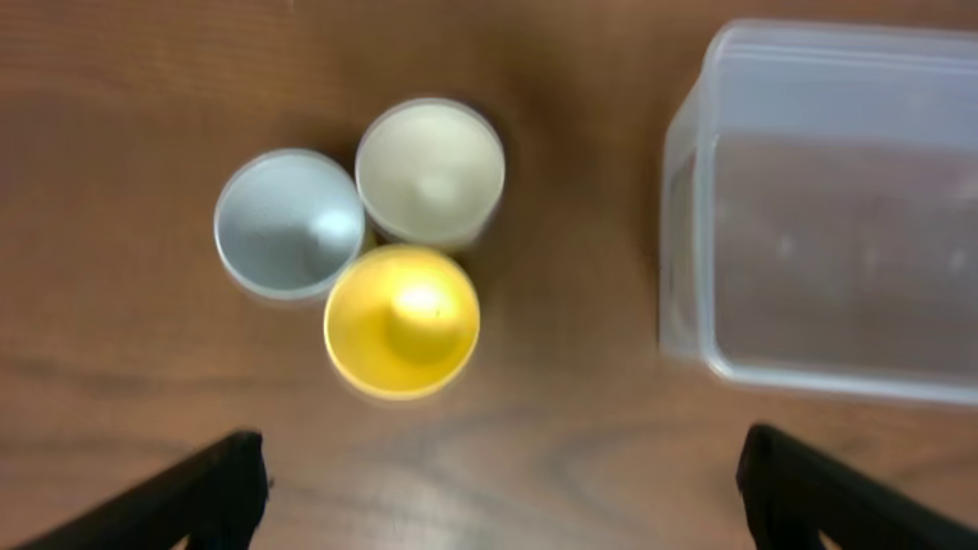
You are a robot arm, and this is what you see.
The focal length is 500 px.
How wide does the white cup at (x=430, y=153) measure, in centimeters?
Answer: Roughly 7.6 cm
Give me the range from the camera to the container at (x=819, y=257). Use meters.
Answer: Roughly 0.334 m
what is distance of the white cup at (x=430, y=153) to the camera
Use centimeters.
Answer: Roughly 27.6 cm
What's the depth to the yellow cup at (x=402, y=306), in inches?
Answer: Roughly 11.7 in
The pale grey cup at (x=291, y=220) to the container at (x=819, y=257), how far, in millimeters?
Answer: Roughly 348 mm
